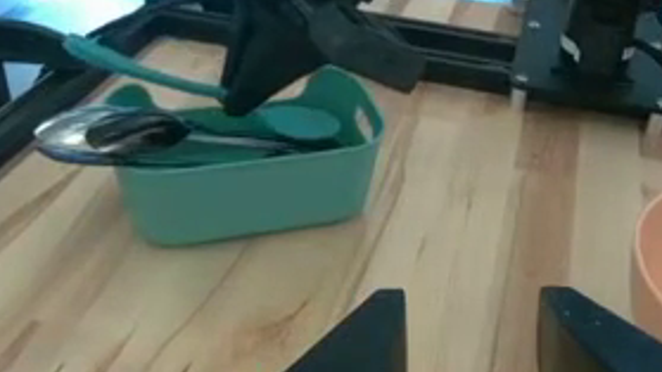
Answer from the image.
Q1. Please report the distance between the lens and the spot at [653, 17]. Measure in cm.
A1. 63.3 cm

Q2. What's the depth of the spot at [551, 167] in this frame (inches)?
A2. 20.6 in

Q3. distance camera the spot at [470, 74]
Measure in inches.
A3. 24.0 in

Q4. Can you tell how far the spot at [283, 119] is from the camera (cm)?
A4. 47.7 cm

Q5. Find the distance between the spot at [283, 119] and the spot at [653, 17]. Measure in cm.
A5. 35.7 cm

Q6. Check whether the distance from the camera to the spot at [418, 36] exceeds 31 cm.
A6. Yes

